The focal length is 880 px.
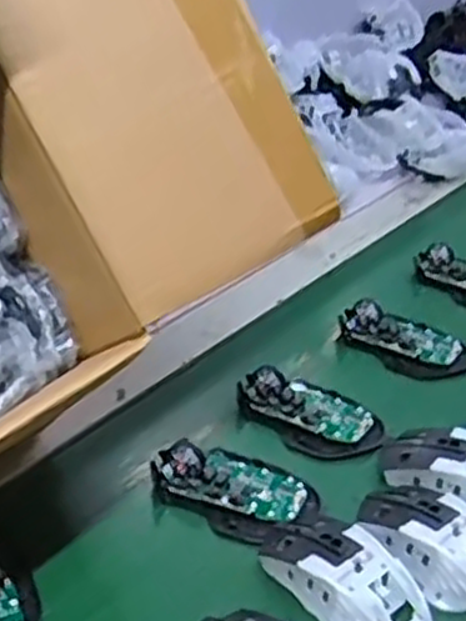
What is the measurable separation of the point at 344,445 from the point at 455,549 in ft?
0.44

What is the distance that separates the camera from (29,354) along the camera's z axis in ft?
1.69

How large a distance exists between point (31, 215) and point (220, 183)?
4.94 inches

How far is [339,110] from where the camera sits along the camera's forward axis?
111.3 centimetres

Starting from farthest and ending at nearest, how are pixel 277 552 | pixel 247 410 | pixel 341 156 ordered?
pixel 341 156 → pixel 247 410 → pixel 277 552

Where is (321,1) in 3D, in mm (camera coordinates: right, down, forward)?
(147, -490, 1556)

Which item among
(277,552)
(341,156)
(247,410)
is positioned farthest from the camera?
(341,156)

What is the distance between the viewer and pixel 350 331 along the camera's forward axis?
2.487ft

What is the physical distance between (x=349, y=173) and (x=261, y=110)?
1.452 ft

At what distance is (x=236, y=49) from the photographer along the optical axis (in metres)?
0.58

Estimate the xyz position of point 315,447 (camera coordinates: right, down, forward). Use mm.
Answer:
(60, 100, 630)

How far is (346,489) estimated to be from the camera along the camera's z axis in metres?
0.58

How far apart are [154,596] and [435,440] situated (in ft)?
0.73

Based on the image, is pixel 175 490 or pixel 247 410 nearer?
pixel 175 490

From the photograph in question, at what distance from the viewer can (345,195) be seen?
96.7 centimetres

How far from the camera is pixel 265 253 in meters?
0.59

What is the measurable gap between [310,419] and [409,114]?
1.780ft

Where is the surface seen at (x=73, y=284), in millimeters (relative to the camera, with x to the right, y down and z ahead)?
(-94, -13, 536)

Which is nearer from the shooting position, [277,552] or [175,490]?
[277,552]

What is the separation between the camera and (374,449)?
61.4 cm

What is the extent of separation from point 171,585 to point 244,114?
29.1 cm

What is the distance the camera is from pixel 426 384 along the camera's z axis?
27.90 inches
